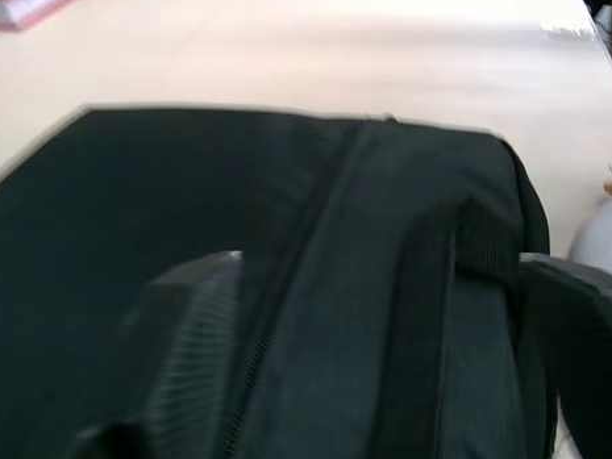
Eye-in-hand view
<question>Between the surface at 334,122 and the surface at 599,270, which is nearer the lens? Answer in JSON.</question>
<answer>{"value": "surface at 599,270"}</answer>
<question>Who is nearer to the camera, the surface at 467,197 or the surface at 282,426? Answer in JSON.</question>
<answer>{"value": "surface at 282,426"}</answer>
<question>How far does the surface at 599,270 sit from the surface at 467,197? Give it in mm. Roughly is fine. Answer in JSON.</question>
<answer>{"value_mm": 154}</answer>
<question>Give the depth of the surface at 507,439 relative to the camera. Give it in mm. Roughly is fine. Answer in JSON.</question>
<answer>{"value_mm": 155}</answer>
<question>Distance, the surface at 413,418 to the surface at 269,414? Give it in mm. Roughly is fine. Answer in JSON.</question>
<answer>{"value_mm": 46}</answer>
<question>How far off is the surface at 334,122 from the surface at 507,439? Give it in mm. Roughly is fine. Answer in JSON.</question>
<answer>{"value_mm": 199}</answer>
